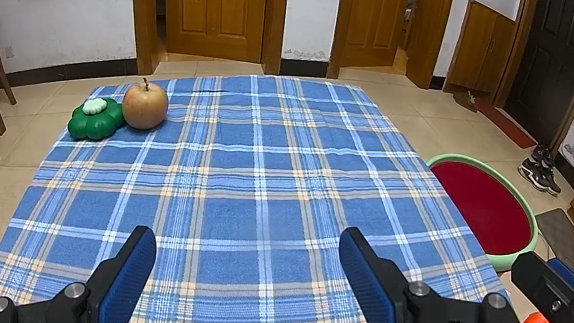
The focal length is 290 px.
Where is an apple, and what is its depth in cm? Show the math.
Location: (145, 105)
Edges: (133, 128), (156, 84)
Span in pixels = √((156 − 133)² + (128 − 84)²) = 50 px
Physical span ≈ 7.0 cm
Depth = focal length × physical span / span in pixels = 290 × 7.0 / 50 = 40.6 cm
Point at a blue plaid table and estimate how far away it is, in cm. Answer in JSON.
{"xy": [254, 200], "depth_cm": 31.3}
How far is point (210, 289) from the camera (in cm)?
22.5
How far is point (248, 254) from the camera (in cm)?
25.8
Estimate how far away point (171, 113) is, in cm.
44.4
